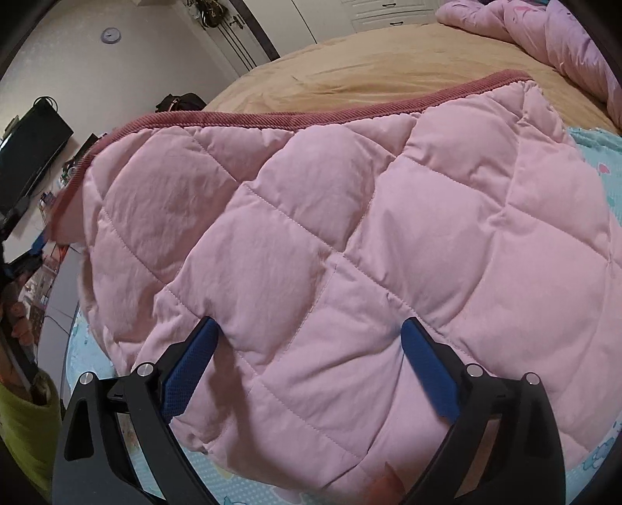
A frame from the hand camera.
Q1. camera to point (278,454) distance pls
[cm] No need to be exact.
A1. About 8 centimetres

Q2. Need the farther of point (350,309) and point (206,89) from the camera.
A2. Point (206,89)

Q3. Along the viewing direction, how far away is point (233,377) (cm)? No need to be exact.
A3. About 10 centimetres

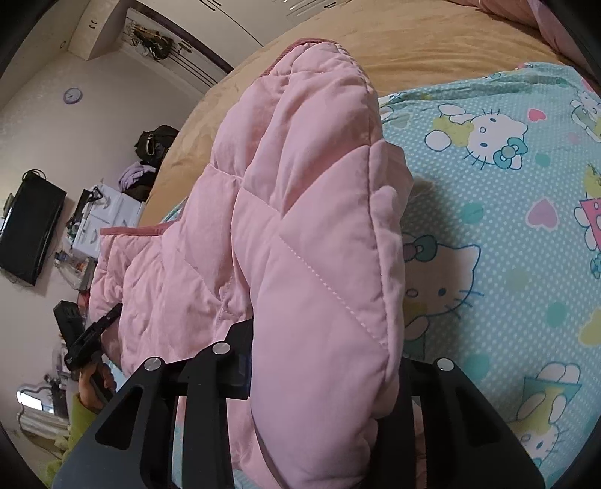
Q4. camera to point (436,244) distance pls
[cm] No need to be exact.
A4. About 11 centimetres

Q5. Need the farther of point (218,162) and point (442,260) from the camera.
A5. Point (218,162)

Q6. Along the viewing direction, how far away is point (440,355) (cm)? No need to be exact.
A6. About 9 centimetres

